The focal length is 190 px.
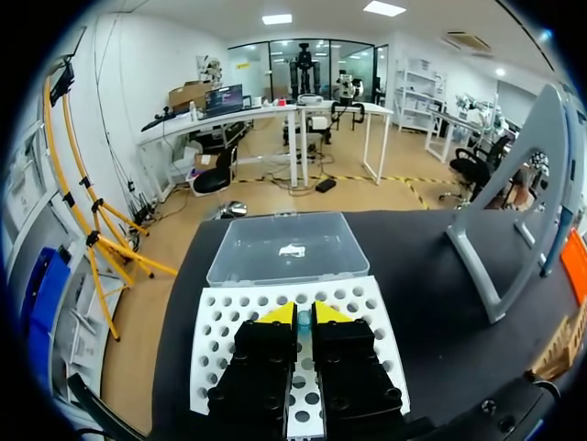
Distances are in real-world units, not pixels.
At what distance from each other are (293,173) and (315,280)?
164.9 centimetres

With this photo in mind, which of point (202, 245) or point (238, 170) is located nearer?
point (202, 245)

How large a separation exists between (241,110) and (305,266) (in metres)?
1.537

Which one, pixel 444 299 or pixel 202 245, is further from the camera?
pixel 202 245

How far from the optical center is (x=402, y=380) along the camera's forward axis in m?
0.078

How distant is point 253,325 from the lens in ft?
0.273

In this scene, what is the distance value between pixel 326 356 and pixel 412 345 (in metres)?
0.138

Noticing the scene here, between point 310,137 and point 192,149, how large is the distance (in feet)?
5.835

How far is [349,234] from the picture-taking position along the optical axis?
190 millimetres

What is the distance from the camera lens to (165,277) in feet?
3.524

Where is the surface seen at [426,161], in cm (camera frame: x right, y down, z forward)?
(180.1, -101.3, 232.8)

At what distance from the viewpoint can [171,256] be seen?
1220 mm

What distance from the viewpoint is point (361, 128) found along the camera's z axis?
338.4cm

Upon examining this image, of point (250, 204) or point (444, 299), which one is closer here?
point (444, 299)

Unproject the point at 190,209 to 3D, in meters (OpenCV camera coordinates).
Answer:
(-1.071, -0.192, 1.620)

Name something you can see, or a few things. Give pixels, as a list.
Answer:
- white tip box (230, 341)
- clear lid (289, 249)

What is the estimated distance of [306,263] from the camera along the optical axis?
0.673 feet

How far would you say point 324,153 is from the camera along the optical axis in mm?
2368
